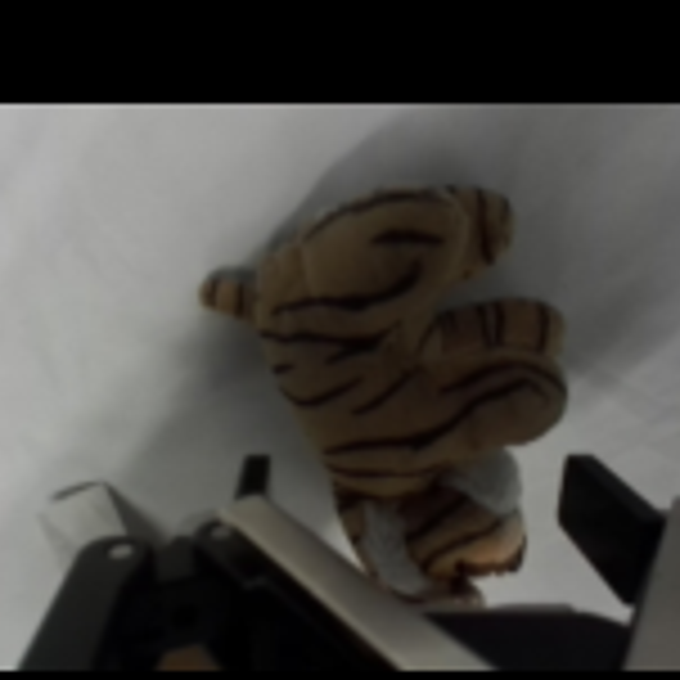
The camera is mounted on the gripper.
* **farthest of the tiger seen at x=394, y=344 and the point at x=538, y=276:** The point at x=538, y=276.
